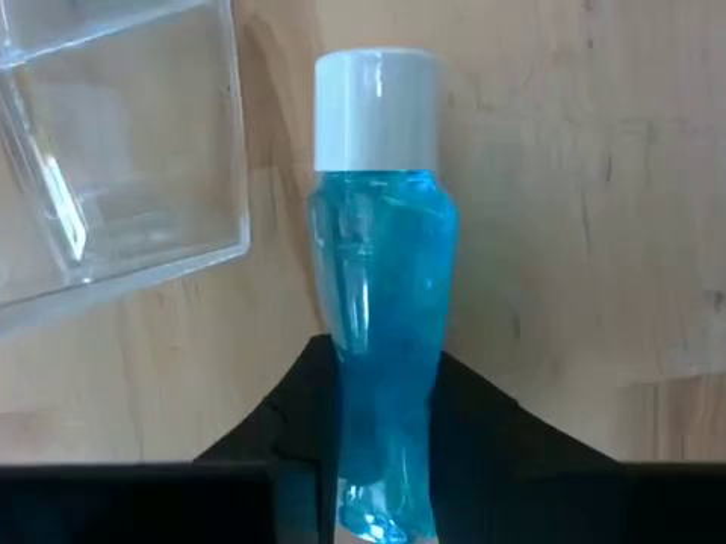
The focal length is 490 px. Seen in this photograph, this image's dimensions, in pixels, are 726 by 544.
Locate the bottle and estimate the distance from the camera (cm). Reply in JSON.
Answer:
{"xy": [381, 302], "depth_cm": 8.7}

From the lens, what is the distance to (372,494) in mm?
92

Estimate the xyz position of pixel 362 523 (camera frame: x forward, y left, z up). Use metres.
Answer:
(0.094, 0.000, -0.049)

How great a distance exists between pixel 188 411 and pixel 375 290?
6.7cm

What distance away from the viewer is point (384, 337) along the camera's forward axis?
0.287ft

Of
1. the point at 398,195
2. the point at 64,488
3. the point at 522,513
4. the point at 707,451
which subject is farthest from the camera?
the point at 707,451

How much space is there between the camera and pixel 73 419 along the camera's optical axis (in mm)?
125

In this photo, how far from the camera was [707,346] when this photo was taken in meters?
0.112

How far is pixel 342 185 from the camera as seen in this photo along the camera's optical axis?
0.086m

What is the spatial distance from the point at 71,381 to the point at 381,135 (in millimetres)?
104

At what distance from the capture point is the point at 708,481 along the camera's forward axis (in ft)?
0.121

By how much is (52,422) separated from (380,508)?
9.3cm

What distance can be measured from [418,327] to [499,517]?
36 millimetres

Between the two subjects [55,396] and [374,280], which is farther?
[55,396]

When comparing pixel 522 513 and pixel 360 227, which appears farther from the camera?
pixel 360 227

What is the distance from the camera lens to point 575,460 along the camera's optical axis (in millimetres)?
60

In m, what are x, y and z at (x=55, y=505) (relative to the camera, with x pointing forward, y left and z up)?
(0.034, 0.022, -0.017)

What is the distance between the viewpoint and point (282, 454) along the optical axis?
0.059 m
